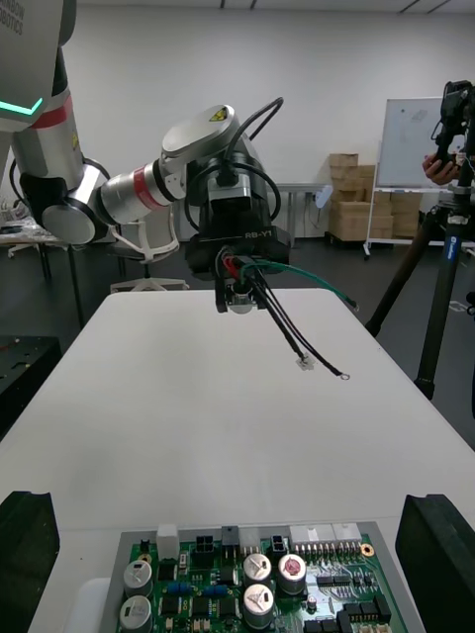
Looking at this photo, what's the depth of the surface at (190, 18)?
~14 feet
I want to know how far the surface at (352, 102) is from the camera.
~15 feet
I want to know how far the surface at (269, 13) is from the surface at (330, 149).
~5 feet
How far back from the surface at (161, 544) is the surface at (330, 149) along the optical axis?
~14 feet
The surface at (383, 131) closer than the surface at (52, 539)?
no
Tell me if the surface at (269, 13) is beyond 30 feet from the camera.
no
